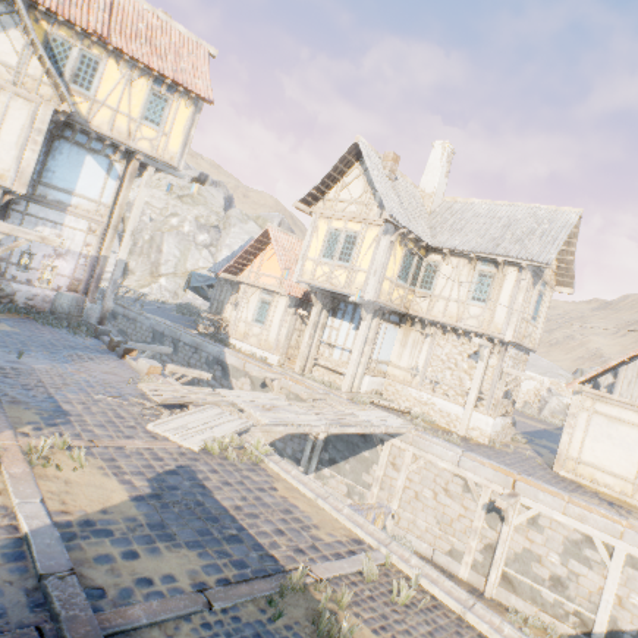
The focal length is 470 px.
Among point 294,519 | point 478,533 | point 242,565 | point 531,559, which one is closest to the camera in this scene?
point 242,565

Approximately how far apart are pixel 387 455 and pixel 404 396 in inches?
171

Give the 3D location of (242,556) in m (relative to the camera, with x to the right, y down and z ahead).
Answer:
(-0.88, 2.87, 5.94)

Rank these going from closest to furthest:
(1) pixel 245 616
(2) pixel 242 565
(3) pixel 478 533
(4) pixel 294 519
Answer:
(1) pixel 245 616 → (2) pixel 242 565 → (4) pixel 294 519 → (3) pixel 478 533

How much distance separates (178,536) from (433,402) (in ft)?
47.3

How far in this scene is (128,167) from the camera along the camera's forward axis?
1938 centimetres

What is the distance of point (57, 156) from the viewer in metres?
17.7

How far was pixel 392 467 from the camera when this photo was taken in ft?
51.9

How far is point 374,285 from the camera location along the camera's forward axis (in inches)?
696

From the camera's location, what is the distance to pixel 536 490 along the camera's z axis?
502 inches

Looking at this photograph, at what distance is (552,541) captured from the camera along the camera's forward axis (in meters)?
12.4

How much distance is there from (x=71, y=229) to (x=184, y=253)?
115 ft

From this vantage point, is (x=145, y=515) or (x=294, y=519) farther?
(x=294, y=519)

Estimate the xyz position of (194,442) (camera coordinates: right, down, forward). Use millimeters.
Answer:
(-2244, 2277, 9148)

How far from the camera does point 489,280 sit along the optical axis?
17.9 m

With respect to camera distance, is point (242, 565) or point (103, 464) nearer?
point (242, 565)

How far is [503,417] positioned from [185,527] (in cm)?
1552

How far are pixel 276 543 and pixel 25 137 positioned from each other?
15762 mm

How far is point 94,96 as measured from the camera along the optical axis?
17.4 metres

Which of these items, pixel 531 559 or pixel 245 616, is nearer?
pixel 245 616

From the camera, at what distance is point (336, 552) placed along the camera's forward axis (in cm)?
659

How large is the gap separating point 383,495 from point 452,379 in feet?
18.3

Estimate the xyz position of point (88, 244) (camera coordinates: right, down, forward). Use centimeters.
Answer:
(-859, -288, 1891)
